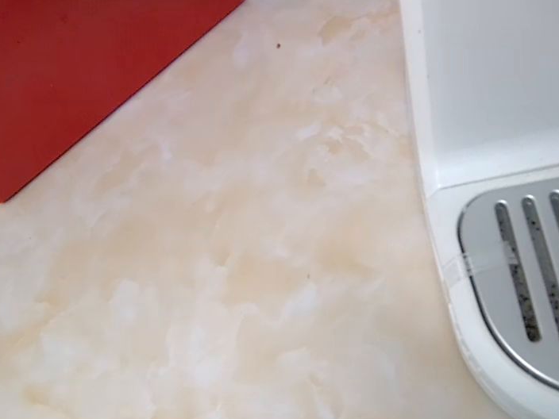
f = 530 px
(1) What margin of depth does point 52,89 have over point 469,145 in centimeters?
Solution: approximately 10.2cm
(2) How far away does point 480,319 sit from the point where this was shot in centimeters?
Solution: approximately 16.3cm
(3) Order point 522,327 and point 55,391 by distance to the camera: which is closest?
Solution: point 522,327
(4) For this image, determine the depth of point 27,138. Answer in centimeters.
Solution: approximately 28.9cm
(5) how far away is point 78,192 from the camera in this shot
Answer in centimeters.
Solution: approximately 28.7cm
